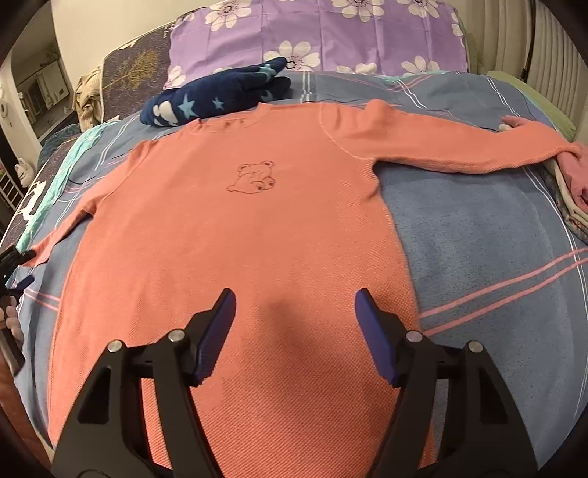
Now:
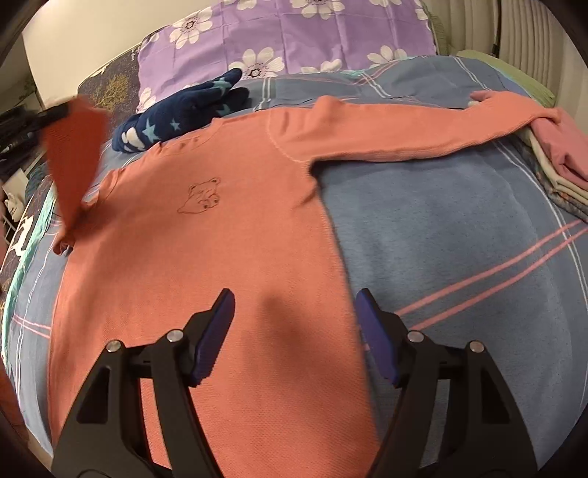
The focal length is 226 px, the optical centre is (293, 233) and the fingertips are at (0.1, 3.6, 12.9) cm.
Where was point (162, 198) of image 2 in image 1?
[207, 174]
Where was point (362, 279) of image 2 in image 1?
[420, 273]
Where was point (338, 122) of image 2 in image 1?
[390, 127]
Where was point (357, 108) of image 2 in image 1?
[406, 116]
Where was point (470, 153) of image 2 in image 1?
[504, 174]
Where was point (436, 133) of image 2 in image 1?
[477, 151]
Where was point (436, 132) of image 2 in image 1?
[476, 151]
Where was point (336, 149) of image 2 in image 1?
[393, 152]
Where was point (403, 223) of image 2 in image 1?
[452, 228]
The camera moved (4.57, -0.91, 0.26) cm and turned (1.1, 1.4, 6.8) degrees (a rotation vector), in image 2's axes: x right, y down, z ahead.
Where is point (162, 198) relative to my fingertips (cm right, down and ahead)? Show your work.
Match in image 1: (207, 174)
Lens distortion: too large to triangulate
Estimated depth ≈ 23.6 cm
Right of the camera ≈ -15.7 cm
Down from the camera ≈ -4.1 cm
Offset = (right, down, depth) - fingertips = (-15.7, -4.1, 23.6) - (0.1, 3.6, 12.9) = (-15.8, -7.7, 10.7) cm
Between the fingers? no
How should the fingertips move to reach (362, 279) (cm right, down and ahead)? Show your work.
Match in image 1: (420, 273)
Lens distortion: too large to triangulate
Estimated depth ≈ 14.3 cm
Right of the camera ≈ 4.6 cm
Down from the camera ≈ 3.1 cm
Offset = (right, down, depth) - fingertips = (4.6, 3.1, 14.3) - (0.1, 3.6, 12.9) = (4.5, -0.5, 1.4) cm
Between the fingers? maybe
